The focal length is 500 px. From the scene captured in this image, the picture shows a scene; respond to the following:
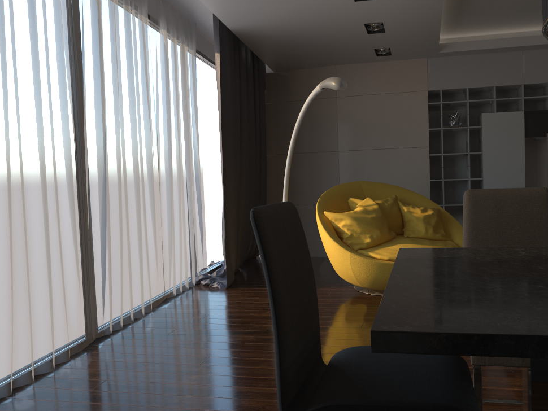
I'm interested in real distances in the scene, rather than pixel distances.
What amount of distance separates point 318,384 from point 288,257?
1.24 feet

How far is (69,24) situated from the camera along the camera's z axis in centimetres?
321

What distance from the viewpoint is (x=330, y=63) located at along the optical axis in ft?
20.5

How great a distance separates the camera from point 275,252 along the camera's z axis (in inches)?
50.5

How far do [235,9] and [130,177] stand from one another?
168 centimetres

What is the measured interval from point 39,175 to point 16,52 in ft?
2.17

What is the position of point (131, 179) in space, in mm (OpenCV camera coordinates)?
(-1080, -197, 3932)

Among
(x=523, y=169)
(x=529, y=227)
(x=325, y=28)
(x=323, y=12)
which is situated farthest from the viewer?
(x=523, y=169)

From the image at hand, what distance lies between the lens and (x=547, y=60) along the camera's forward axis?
5.59 m

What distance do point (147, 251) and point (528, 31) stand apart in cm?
486

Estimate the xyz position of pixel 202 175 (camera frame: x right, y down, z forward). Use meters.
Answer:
(-0.76, -0.33, 5.45)

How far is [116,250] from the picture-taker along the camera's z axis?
3679 millimetres

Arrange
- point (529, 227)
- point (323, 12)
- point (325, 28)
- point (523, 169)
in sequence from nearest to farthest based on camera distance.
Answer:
1. point (529, 227)
2. point (323, 12)
3. point (325, 28)
4. point (523, 169)

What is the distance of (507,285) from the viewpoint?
44.9 inches

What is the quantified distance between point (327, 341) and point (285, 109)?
13.6 ft

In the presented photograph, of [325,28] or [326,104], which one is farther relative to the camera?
[326,104]

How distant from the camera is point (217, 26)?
15.9 feet

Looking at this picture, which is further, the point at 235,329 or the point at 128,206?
the point at 128,206

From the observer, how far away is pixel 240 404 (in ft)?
7.67

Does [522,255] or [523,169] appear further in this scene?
[523,169]

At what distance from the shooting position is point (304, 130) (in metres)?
6.60

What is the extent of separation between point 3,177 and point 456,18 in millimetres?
4476

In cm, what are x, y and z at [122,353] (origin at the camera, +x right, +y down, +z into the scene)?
(-92, 91, 318)
